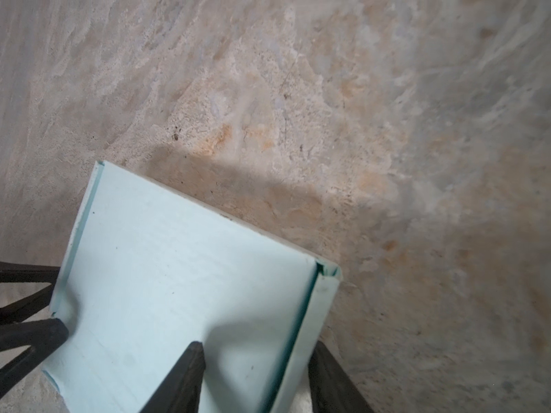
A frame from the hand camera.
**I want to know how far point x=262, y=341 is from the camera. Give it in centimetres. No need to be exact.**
8 cm.

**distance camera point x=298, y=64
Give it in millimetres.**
About 147 mm from the camera.

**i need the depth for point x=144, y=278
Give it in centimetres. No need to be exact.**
Around 11 cm.

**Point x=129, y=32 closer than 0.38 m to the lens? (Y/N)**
Y.

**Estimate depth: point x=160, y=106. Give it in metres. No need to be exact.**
Somewhere near 0.19 m.

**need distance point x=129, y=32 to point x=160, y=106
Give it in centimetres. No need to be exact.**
It's about 10 cm.

